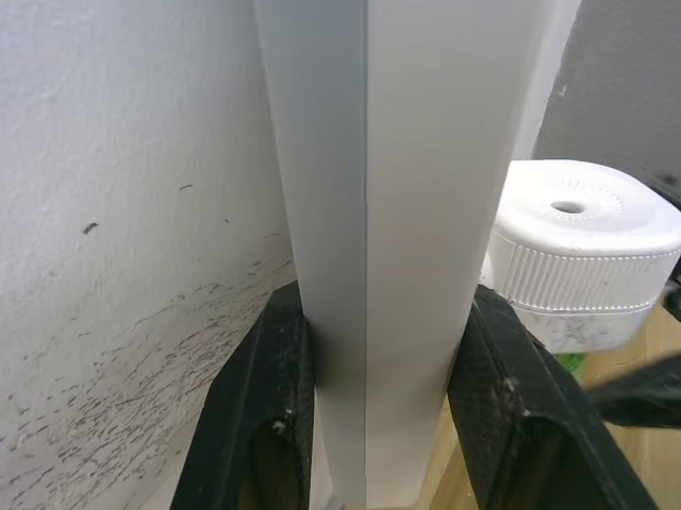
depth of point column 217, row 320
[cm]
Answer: 12.0 cm.
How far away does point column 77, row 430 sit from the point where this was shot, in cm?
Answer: 10.4 cm.
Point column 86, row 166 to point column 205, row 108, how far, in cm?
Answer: 2.8 cm.
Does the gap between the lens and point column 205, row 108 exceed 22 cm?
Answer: No.
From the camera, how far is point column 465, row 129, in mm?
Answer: 50 mm.
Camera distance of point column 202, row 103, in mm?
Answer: 90 mm.
